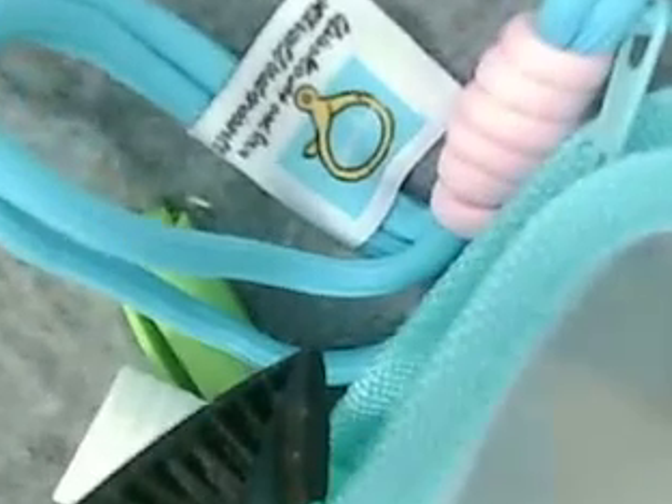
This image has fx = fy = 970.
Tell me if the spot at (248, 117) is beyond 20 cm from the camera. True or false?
False
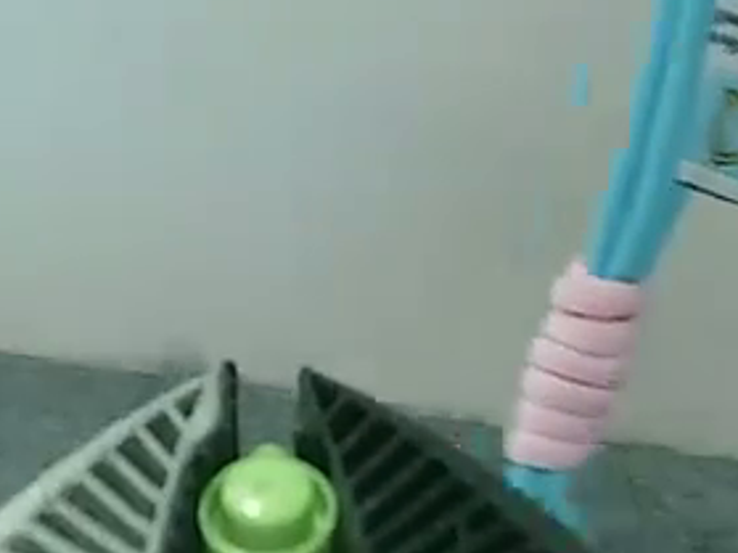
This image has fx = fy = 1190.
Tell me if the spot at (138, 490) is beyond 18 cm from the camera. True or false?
False
